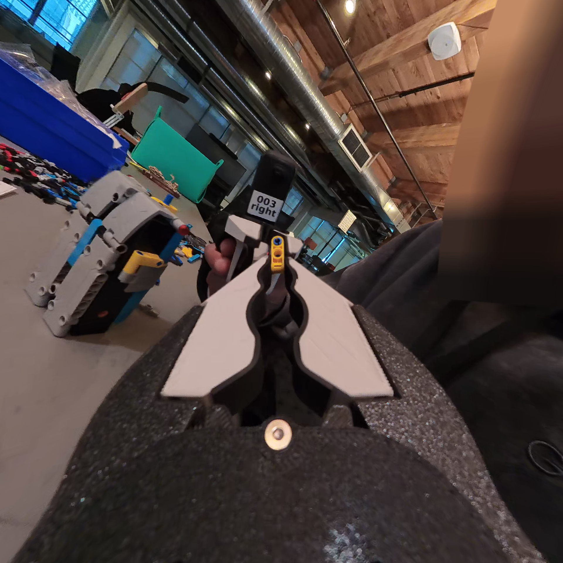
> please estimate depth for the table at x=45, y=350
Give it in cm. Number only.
15
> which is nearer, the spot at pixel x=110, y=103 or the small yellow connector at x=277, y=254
small yellow connector at x=277, y=254
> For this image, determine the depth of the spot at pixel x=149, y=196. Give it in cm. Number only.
18
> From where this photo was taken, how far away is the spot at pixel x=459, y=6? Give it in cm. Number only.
202
